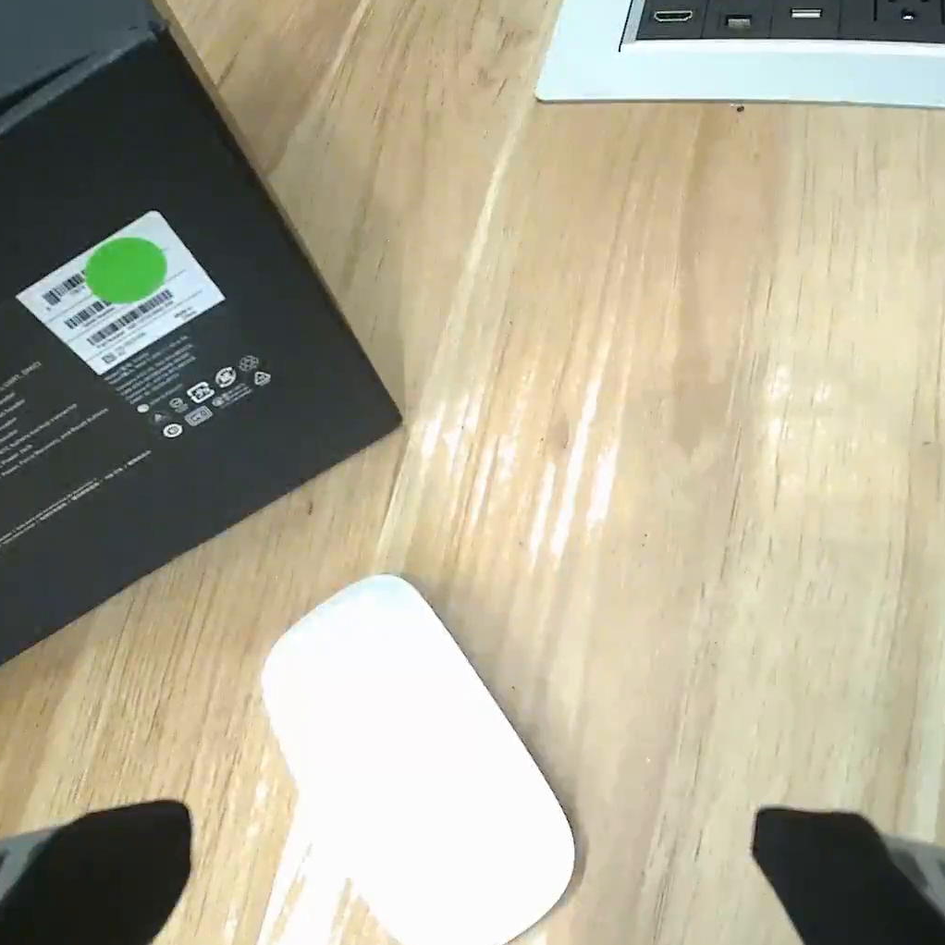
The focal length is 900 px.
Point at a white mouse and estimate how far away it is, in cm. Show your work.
Location: (424, 791)
Endpoints: (303, 617), (516, 937)
Span in the image = sqrt((516 - 303)^2 + (937 - 617)^2) = 384 px
Physical span ≈ 11.2 cm
Depth = focal length * physical span / span in the image = 900 * 11.2 / 384 = 26.2 cm
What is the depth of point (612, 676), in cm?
25.2
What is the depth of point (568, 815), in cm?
24.1
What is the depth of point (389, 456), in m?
0.300
